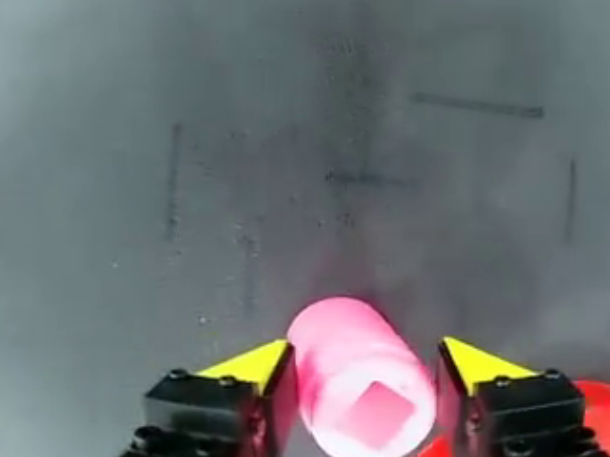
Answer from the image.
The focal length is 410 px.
**Question:** Give me the depth of pixel (248,259). Roughly is fine.
**Answer:** 15 centimetres

**Question:** How much distance separates the camera from pixel (412,227)? Roughly is fine.
**Answer:** 14 centimetres

**Question:** Work out how far pixel (248,259) is from pixel (412,227). Roughly is fine.
**Answer:** 6 centimetres

**Question:** Guess how far pixel (210,80) is from the lens. Roughly is fine.
**Answer:** 14 centimetres

